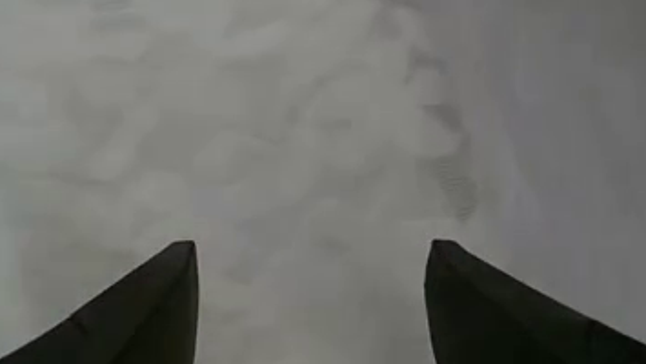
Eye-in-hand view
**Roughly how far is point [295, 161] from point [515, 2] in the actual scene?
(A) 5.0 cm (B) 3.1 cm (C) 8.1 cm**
C

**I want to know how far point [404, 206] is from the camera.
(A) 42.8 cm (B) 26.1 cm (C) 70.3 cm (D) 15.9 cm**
D

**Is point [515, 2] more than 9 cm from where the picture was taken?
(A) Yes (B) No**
A

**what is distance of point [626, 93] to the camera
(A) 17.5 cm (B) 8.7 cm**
A

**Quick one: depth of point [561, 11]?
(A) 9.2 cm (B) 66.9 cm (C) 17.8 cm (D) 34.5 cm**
C

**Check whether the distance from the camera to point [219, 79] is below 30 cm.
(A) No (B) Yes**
B

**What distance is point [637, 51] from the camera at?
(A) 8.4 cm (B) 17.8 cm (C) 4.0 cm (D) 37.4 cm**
B

